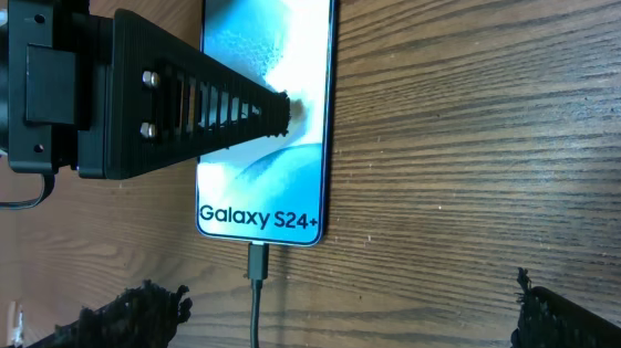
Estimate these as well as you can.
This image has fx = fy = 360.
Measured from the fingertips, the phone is 176 millimetres away.
